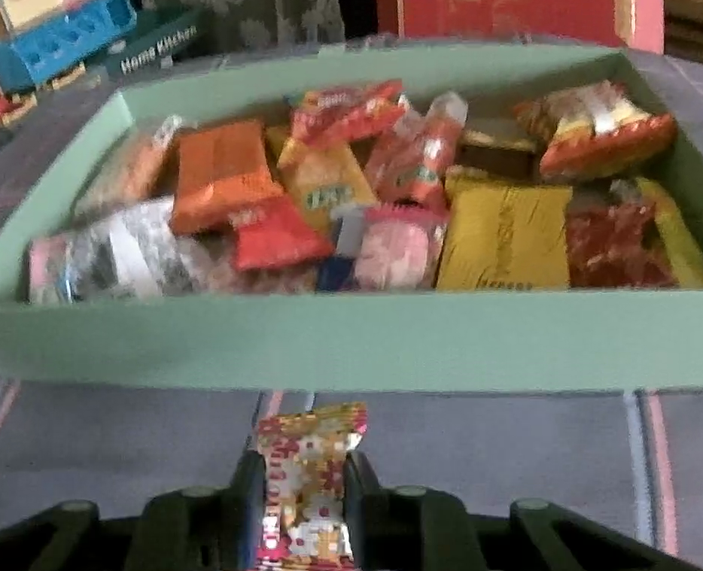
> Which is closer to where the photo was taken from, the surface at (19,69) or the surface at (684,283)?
The surface at (684,283), it seems.
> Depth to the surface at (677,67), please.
The depth is 46.2 centimeters.
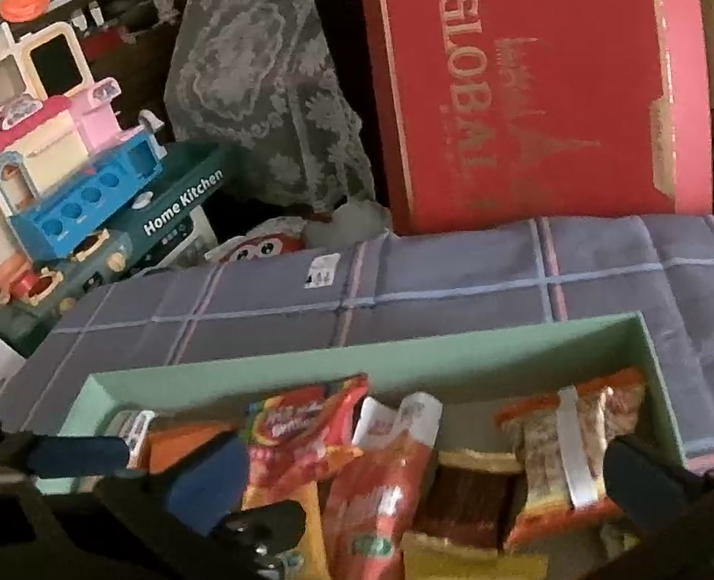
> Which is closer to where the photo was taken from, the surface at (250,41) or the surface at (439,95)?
The surface at (439,95), it seems.
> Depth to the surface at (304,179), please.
The depth is 105.4 centimeters.
